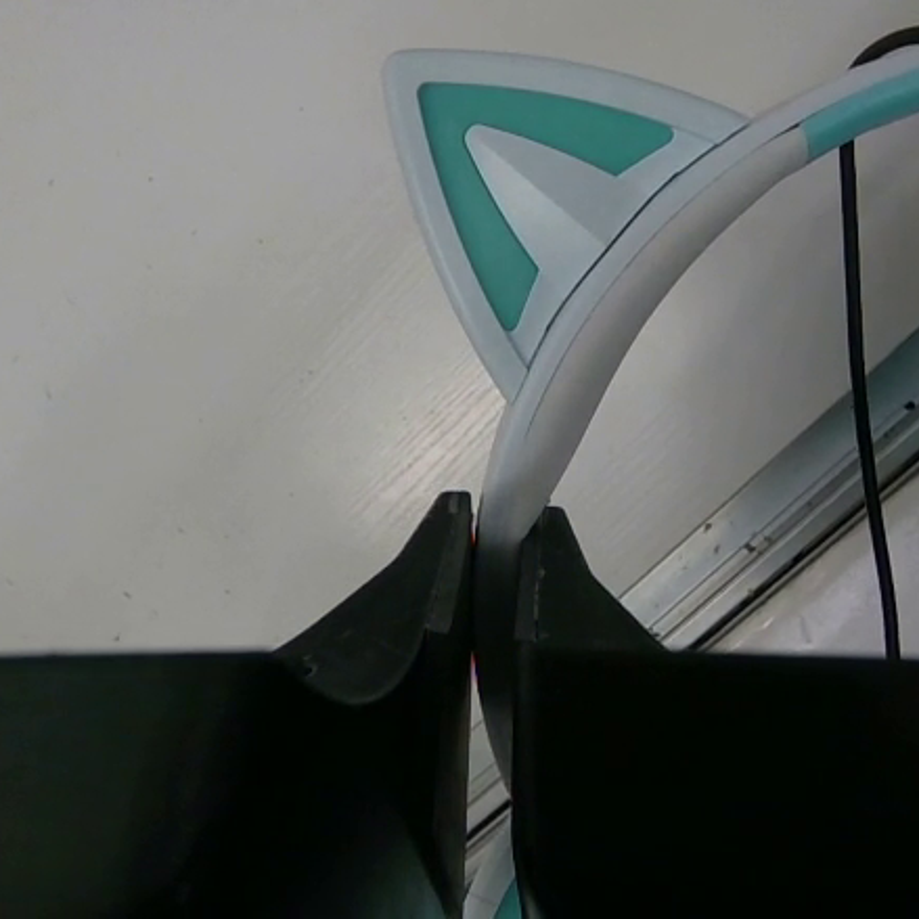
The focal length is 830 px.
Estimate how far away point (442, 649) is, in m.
0.08
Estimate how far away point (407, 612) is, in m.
0.09
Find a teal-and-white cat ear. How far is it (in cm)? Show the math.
Location: (530, 155)
Endpoints: (392, 59), (609, 243)
Span in pixels = sqrt((609 - 392)^2 + (243 - 59)^2) = 285 px
Actual span ≈ 4.0 cm
Distance from the camera = focal length * actual span / span in pixels = 830 * 4.0 / 285 = 11.6 cm
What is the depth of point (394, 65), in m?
0.12
